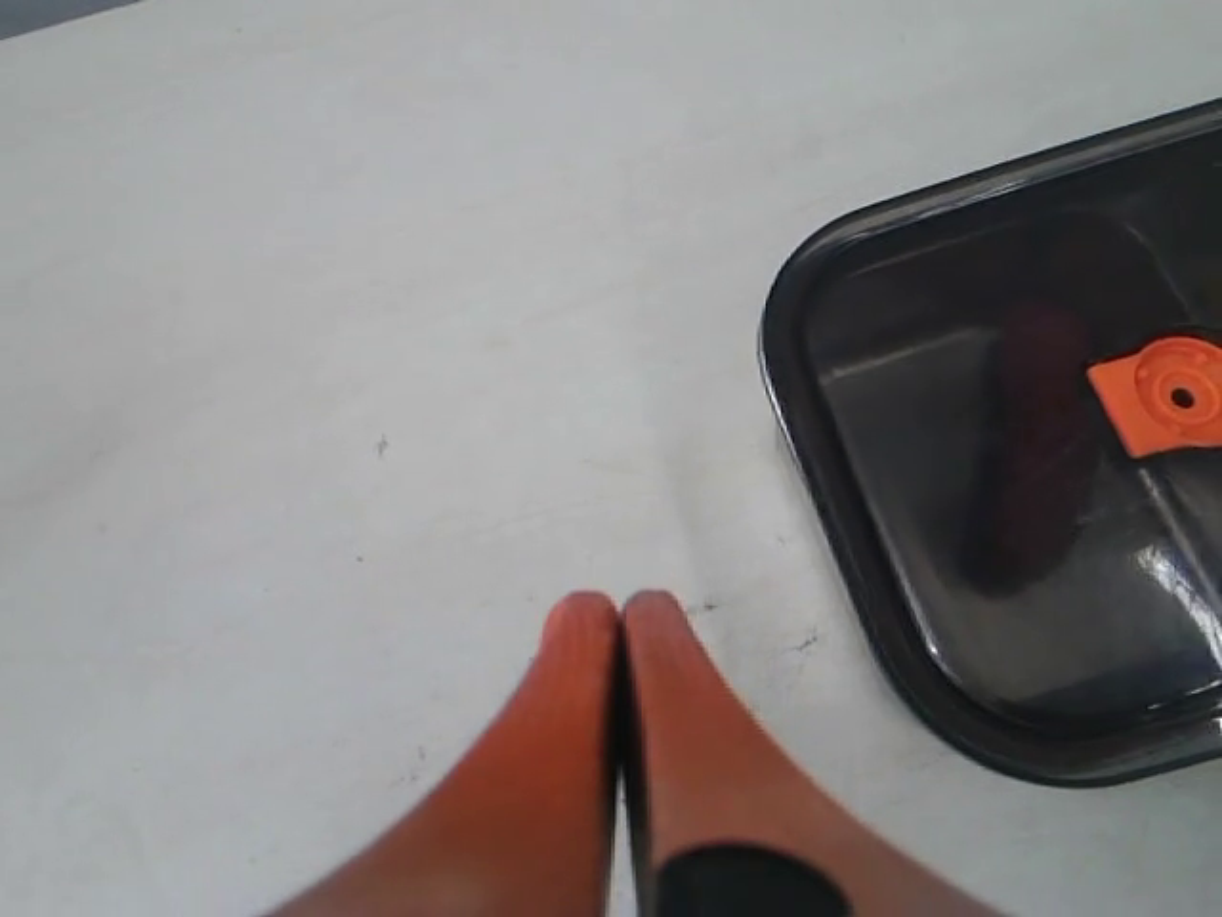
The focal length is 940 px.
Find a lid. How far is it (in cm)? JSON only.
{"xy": [990, 354], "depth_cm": 31.6}
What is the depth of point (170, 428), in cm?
32.1
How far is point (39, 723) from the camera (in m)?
0.285
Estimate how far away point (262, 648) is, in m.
0.291
